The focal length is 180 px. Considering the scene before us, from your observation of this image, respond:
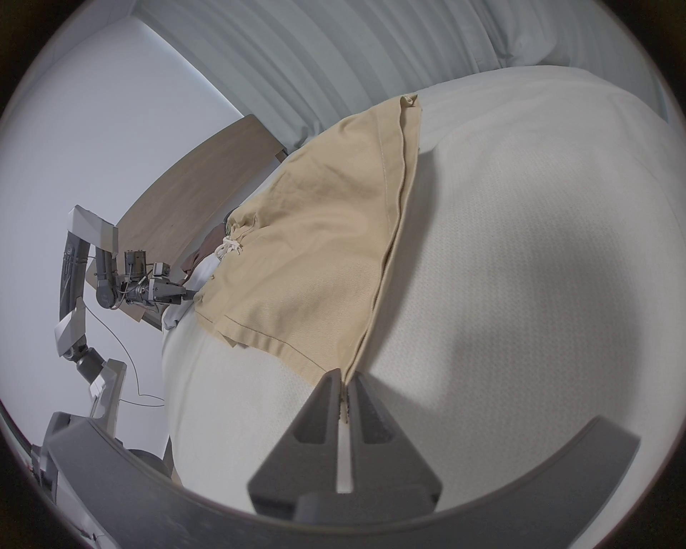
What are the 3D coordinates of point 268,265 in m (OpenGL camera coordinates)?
(-0.092, 0.013, -0.220)

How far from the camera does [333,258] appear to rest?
0.14 meters

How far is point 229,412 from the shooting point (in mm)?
120

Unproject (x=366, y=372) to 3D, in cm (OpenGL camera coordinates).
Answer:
(1.2, -4.8, -8.6)

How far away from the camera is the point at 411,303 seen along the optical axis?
0.10m

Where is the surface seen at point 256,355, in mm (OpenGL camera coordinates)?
(-74, -69, -143)

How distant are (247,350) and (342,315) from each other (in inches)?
4.24

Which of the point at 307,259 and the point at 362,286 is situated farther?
the point at 307,259

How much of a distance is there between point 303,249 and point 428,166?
0.492ft

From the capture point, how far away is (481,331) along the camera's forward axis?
66mm

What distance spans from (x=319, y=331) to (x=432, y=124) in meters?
0.34

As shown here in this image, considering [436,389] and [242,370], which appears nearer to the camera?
[436,389]

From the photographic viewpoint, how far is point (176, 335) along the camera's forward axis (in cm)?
35.7

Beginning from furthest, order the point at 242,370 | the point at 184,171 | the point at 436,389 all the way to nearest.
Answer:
1. the point at 184,171
2. the point at 242,370
3. the point at 436,389

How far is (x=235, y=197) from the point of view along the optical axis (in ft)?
3.35

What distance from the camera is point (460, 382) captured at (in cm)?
6.1

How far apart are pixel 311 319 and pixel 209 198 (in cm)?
118.3

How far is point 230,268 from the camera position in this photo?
31.6 centimetres

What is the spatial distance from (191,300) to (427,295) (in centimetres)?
54.6

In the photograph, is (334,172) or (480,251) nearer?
(480,251)

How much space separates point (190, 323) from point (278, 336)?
1.083ft

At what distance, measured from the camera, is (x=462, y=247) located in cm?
9.2

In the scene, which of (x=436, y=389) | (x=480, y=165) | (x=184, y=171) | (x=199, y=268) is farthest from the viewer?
(x=184, y=171)
